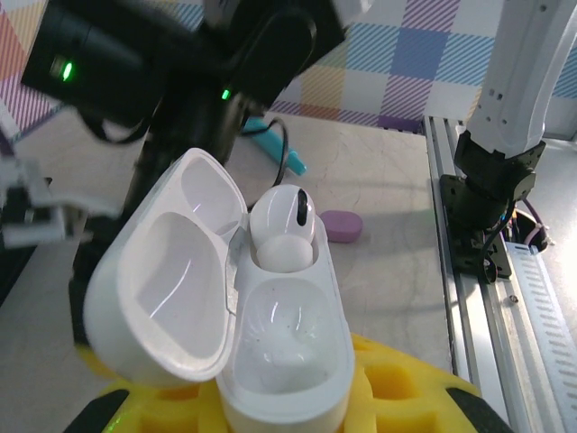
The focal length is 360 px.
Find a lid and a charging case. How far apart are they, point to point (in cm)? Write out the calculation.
Lid: pixel (160, 301), depth ≈ 5.2 cm
Charging case: pixel (183, 308), depth ≈ 5.5 cm
Offset in the image plane ≈ 0.3 cm
Depth offset = 5.5 - 5.2 = 0.3 cm
Distance = √(offset in the image plane² + depth offset²) = √(0.3² + 0.3²) = 0.4 cm
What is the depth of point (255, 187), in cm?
55.1
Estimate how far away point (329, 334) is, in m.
0.060
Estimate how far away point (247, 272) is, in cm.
7.1
